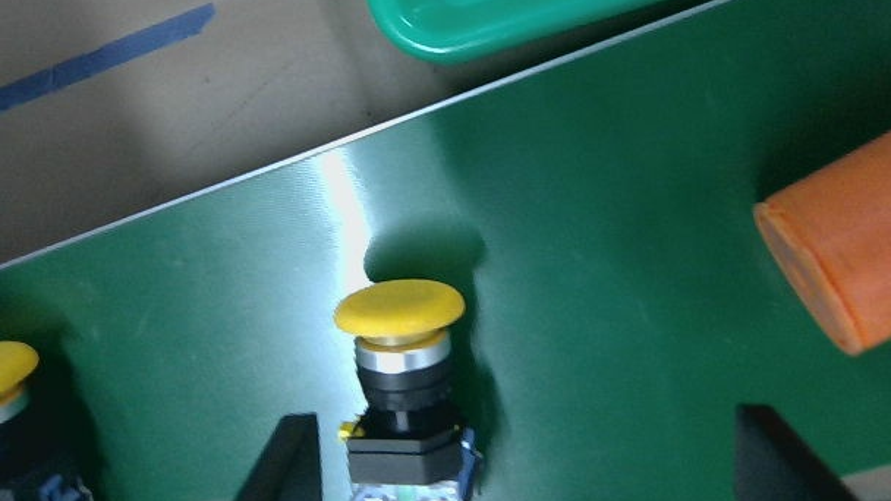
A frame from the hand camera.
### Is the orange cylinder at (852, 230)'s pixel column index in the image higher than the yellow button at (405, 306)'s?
yes

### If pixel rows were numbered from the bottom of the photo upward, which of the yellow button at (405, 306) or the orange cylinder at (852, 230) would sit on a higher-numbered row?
the orange cylinder

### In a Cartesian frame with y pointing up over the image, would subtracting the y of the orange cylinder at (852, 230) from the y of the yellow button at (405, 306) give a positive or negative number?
negative

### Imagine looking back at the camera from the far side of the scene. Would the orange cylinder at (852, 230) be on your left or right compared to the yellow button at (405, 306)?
left

